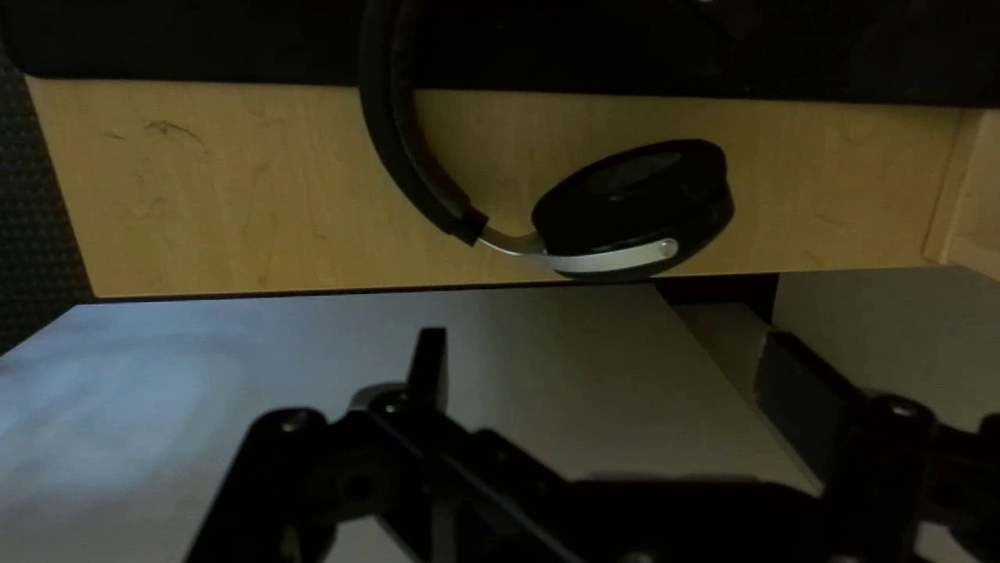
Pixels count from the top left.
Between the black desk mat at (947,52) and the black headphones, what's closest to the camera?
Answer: black headphones
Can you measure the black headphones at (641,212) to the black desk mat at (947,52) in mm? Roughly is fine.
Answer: 224
